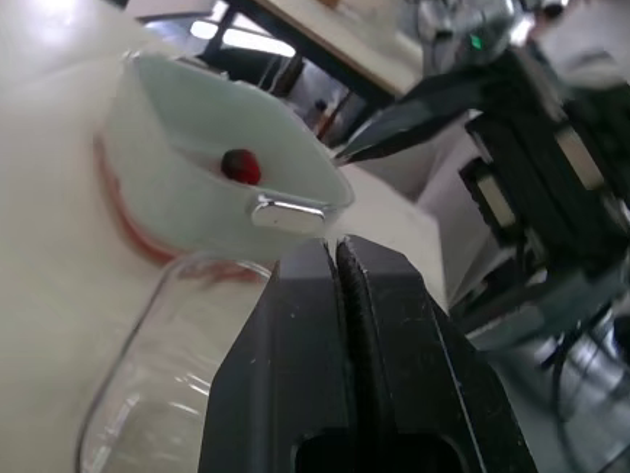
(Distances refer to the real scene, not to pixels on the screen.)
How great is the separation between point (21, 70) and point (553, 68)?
39.5 centimetres

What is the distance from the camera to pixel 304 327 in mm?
68

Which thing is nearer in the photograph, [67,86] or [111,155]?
[111,155]

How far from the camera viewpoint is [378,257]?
8.2cm

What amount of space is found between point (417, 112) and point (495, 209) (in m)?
0.053

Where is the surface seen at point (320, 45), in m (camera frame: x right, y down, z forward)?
(0.011, -0.388, 1.151)

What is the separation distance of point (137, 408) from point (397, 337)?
214 millimetres

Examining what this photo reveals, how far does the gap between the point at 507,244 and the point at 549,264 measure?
16mm

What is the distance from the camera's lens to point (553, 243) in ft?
0.604

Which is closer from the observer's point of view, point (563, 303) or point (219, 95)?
point (563, 303)

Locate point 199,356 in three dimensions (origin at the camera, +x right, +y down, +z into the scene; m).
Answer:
(-0.059, 0.061, 0.294)

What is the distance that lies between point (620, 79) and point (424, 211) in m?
0.553

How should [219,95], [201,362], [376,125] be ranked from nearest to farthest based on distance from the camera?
[376,125]
[201,362]
[219,95]

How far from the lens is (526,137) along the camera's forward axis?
18.6 cm

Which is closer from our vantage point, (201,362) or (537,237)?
(537,237)

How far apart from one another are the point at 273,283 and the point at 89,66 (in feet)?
1.590

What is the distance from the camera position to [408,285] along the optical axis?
7.5 cm

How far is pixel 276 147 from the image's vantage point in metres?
0.452

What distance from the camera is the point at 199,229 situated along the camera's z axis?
324 mm

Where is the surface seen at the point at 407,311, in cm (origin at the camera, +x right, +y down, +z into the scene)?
(1.1, 0.9, 7.0)

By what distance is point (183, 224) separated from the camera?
319 millimetres

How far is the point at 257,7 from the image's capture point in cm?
114.3

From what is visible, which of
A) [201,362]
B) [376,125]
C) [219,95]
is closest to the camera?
[376,125]
